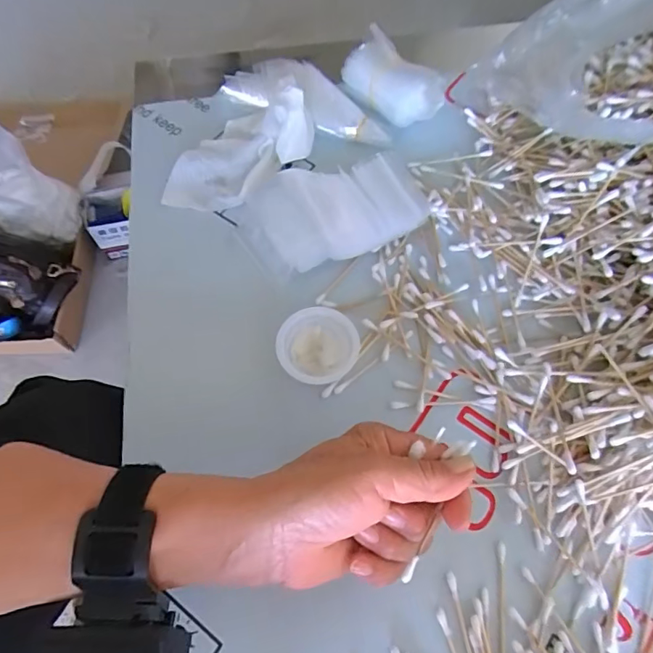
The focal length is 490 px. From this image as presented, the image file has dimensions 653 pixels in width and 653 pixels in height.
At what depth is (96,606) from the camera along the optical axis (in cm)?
23.5

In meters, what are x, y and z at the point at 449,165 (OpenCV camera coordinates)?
(0.105, -0.137, 0.419)

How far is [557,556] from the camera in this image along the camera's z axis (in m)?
0.295

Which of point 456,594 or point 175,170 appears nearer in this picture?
point 456,594

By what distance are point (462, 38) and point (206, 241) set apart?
0.387m

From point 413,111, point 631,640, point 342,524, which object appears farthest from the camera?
point 413,111

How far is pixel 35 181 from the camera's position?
77.6 centimetres

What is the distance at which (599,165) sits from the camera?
0.339 metres

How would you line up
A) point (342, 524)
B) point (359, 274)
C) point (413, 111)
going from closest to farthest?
point (342, 524) < point (359, 274) < point (413, 111)

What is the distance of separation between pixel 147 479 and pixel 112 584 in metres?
0.050

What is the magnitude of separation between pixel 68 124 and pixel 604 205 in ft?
3.623

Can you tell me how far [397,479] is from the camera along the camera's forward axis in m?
0.240

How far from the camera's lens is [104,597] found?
237 mm

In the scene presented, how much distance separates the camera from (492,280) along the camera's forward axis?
0.367 m

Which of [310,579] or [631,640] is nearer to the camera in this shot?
[310,579]

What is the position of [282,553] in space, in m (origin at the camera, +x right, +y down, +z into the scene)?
(-0.021, 0.109, 0.235)

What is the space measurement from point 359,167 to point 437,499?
10.29 inches

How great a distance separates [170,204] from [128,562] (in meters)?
0.279

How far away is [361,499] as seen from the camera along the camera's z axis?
23.2 centimetres

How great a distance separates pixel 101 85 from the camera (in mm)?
1004

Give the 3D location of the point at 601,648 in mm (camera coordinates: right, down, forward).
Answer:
(153, 179, 274)

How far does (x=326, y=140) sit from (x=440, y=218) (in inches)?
4.83
